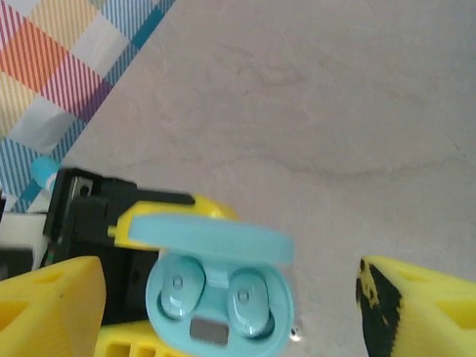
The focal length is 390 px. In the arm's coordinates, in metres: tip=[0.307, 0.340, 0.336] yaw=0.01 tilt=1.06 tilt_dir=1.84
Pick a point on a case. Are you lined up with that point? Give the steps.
Case: pixel (220, 332)
Spot straight below the gripper: (296, 303)
Gap right in the image ≈ -0.029 m
Gap up in the image ≈ -0.009 m
Image right, in the arm's axes = (cos(yaw), sin(yaw)) = (cos(0.01), sin(0.01)) = (1.000, 0.010)
Image up, in the arm's axes = (-sin(yaw), cos(yaw)) = (-0.010, 1.000)
Move = gap right × image right + gap up × image up = -0.029 × (1.000, 0.010) + (-0.009) × (-0.010, 1.000) = (-0.029, -0.009) m
Target = tip + move = (0.307, 0.340) + (-0.029, -0.009) = (0.278, 0.331) m
Distance to move = √((-0.029)² + (-0.009)²) = 0.030 m
Lined up (within 0.02 m)? 0.030 ≥ 0.02, so no
